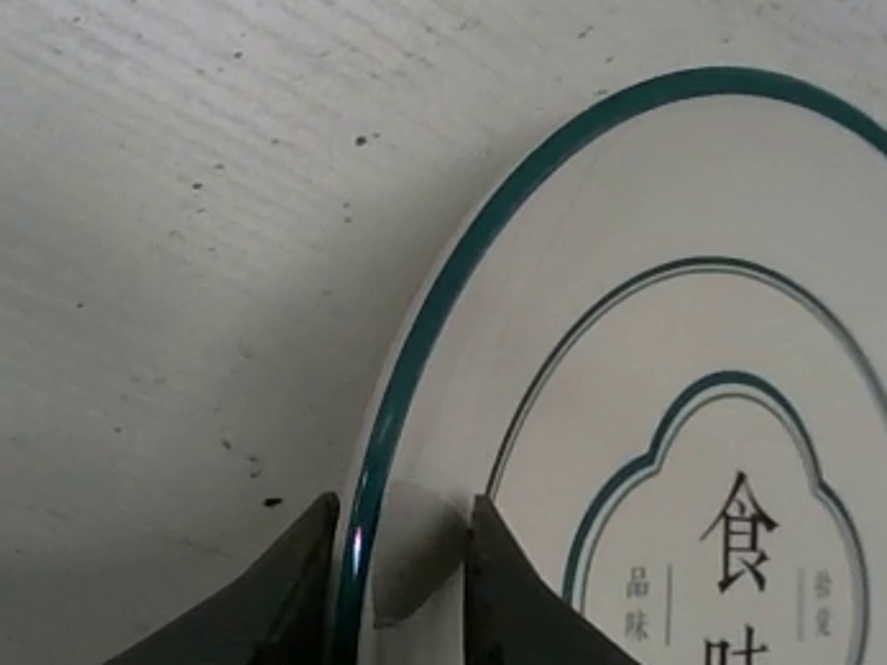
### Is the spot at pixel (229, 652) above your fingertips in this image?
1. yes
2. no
2

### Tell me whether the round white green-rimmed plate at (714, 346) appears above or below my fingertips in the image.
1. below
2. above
2

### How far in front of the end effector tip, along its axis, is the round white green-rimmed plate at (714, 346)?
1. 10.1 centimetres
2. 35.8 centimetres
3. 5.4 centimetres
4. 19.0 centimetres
3

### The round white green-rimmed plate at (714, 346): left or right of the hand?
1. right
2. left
1

